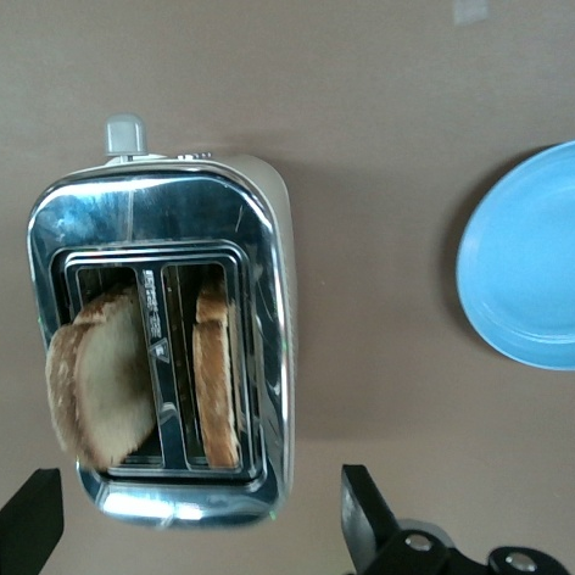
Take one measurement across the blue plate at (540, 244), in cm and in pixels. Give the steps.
Actual size ≈ 18.5 cm
Opposite edges: (538, 155), (538, 366)
Size in pixels = 366 - 155 = 211 px
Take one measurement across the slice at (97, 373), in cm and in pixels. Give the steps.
Actual size ≈ 9.7 cm
Opposite edges: (88, 305), (110, 466)
Size in pixels = √((110 - 88)² + (466 - 305)²) = 162 px
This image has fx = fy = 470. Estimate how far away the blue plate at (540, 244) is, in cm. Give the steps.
Distance = focal length × actual size / size in pixels = 470 × 18.5 / 211 = 41.2 cm
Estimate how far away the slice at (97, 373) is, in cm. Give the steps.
Distance = focal length × actual size / size in pixels = 470 × 9.7 / 162 = 28.1 cm
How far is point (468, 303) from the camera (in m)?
0.41
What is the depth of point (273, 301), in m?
0.27
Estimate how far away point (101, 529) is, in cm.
57.9
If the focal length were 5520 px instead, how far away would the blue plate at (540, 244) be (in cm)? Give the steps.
Distance = focal length × actual size / size in pixels = 5520 × 18.5 / 211 = 484.0 cm
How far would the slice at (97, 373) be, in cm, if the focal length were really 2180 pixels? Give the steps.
Distance = focal length × actual size / size in pixels = 2180 × 9.7 / 162 = 130.5 cm
